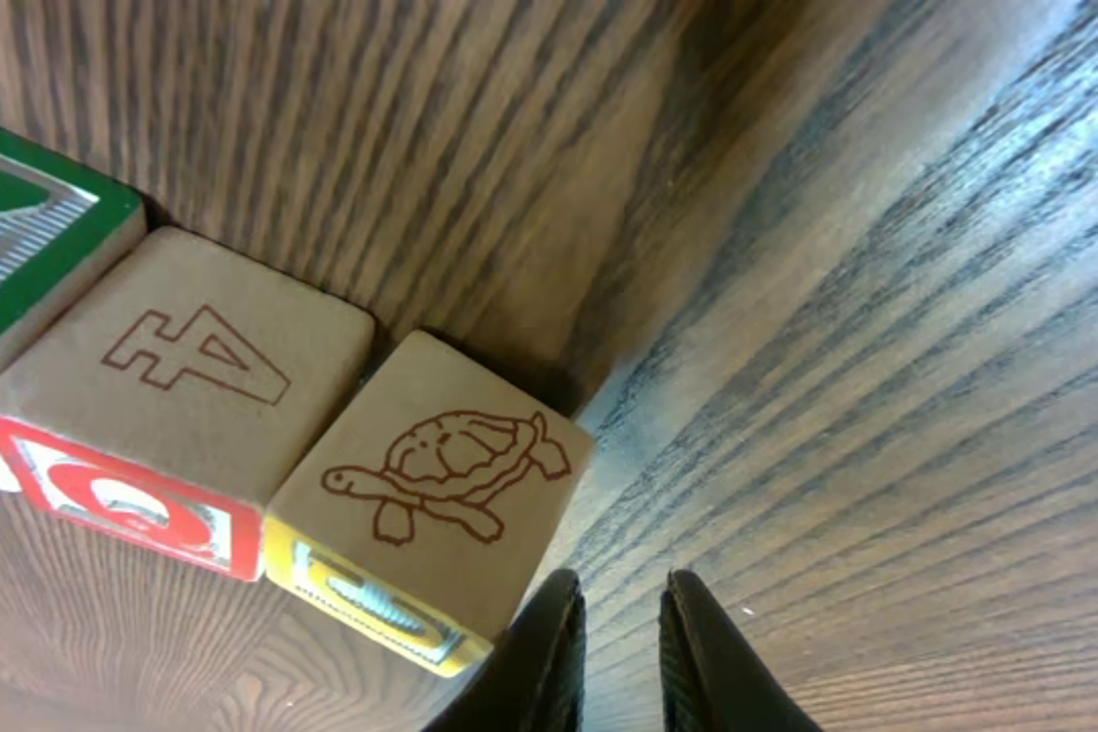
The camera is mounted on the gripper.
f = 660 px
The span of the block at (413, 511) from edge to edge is 1 inch.
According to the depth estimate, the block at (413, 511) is 3 inches from the camera.
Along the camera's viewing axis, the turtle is 3 inches out.
